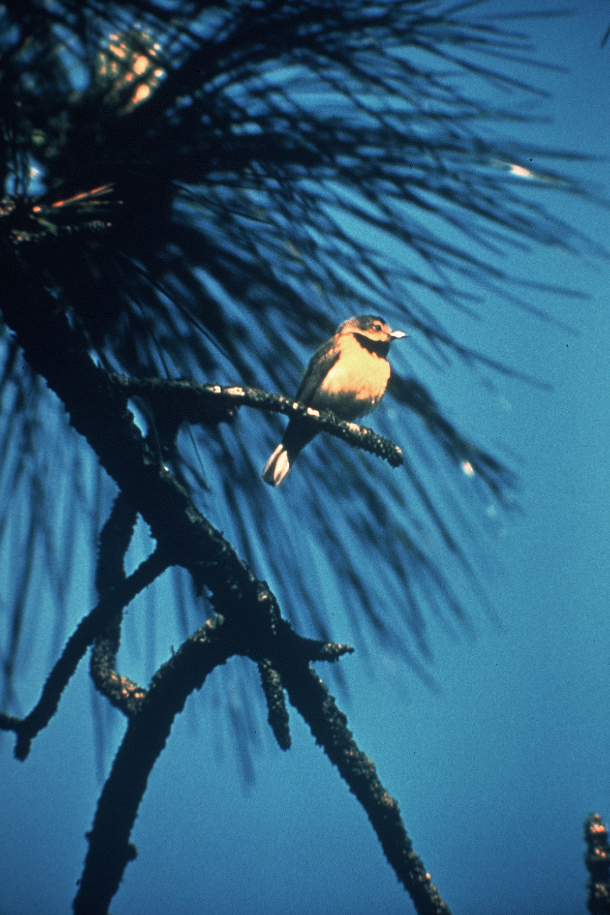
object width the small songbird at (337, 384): 4.9 cm.
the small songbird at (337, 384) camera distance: 57.2 cm.
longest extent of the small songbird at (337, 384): 12.5 cm.
